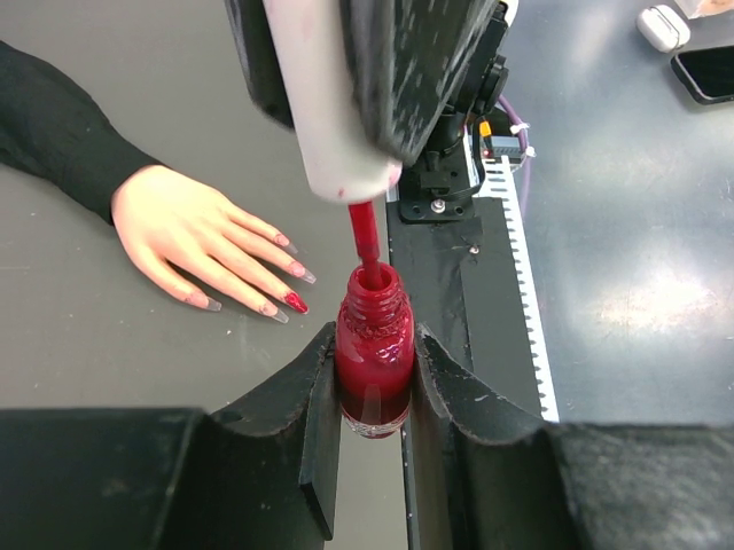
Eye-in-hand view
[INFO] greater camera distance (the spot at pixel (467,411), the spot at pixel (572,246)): spot at pixel (572,246)
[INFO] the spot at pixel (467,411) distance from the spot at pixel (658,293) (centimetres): 41.6
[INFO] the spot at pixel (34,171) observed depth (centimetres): 37.2
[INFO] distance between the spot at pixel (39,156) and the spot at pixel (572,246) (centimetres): 46.7
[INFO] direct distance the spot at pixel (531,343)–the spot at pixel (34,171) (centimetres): 44.3
